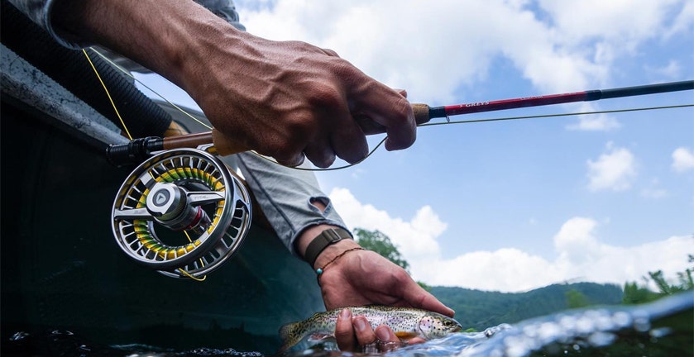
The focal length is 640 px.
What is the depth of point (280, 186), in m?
0.83
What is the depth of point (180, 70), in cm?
47.7
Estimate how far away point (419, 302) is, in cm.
68.0
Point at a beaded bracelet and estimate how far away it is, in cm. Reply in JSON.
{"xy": [333, 260], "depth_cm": 74.3}
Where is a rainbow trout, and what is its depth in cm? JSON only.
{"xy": [375, 317], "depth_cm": 65.0}
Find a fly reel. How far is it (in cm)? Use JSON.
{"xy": [182, 212], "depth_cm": 50.9}
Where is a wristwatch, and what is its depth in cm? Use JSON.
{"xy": [324, 243], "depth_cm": 76.3}
